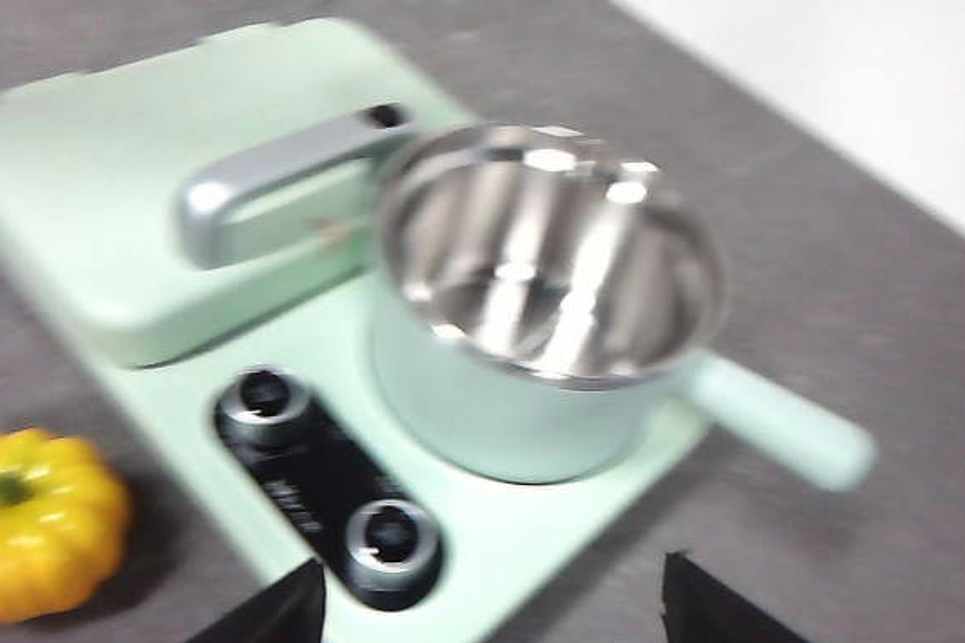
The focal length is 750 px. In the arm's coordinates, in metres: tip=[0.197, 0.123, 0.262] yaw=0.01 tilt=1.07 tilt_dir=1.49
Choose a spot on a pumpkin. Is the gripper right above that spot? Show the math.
Pumpkin: at (27, 521)
Spot straight below the gripper: below the picture
Offset right in the picture ≈ -0.157 m
Offset up in the picture ≈ 0.100 m
Picture right, in the arm's axes = (cos(yaw), sin(yaw)) = (cos(0.01), sin(0.01)) = (1.000, 0.010)
Picture up, in the arm's axes = (-sin(yaw), cos(yaw)) = (-0.010, 1.000)
Move = offset right · picture right + offset up · picture up = -0.157 · (1.000, 0.010) + 0.100 · (-0.010, 1.000) = (-0.158, 0.098) m
New position = tip + move = (0.197, 0.123) + (-0.158, 0.098) = (0.039, 0.221) m
Length of the move = √((-0.158)² + 0.098²) = 0.186 m
Lined up (within 0.02 m)? 0.186 ≥ 0.02, so no
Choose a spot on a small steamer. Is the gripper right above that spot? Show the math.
Small steamer: at (539, 318)
Spot straight below the gripper: below the picture
Offset right in the picture ≈ 0.049 m
Offset up in the picture ≈ 0.224 m
Picture right, in the arm's axes = (cos(yaw), sin(yaw)) = (cos(0.01), sin(0.01)) = (1.000, 0.010)
Picture up, in the arm's axes = (-sin(yaw), cos(yaw)) = (-0.010, 1.000)
Move = offset right · picture right + offset up · picture up = 0.049 · (1.000, 0.010) + 0.224 · (-0.010, 1.000) = (0.047, 0.224) m
New position = tip + move = (0.197, 0.123) + (0.047, 0.224) = (0.244, 0.347) m
Length of the move = √(0.047² + 0.224²) = 0.229 m
Lined up (within 0.02 m)? 0.229 ≥ 0.02, so no
